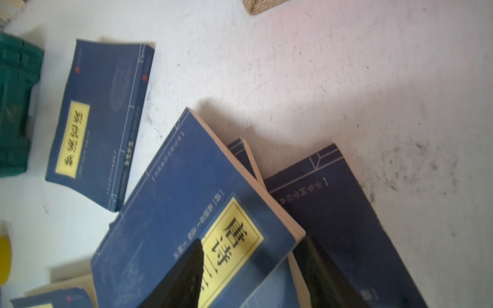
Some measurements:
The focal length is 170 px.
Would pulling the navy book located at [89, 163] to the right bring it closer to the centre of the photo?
Yes.

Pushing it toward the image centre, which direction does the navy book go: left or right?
Right.

